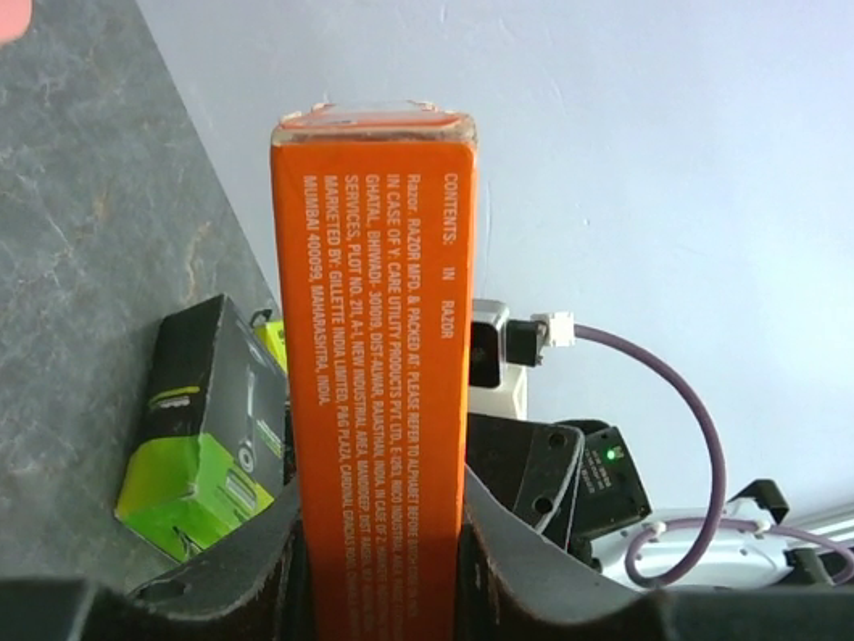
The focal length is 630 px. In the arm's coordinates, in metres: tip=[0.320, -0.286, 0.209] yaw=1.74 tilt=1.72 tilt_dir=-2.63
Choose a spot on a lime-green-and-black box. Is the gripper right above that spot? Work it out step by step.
Lime-green-and-black box: at (207, 463)
Where the gripper would land: left of the picture
Offset right in the picture ≈ 0.071 m
Offset up in the picture ≈ 0.179 m
Picture right, in the arm's axes = (cos(yaw), sin(yaw)) = (cos(1.74), sin(1.74)) = (-0.168, 0.986)
Picture up, in the arm's axes = (-sin(yaw), cos(yaw)) = (-0.986, -0.168)
Move = offset right · picture right + offset up · picture up = 0.071 · (-0.168, 0.986) + 0.179 · (-0.986, -0.168) = (-0.188, 0.040) m
Goal = tip + move = (0.320, -0.286) + (-0.188, 0.040) = (0.132, -0.246) m
Distance to move = √((-0.188)² + 0.040²) = 0.192 m
Lined up (within 0.02 m)? 0.192 ≥ 0.02, so no
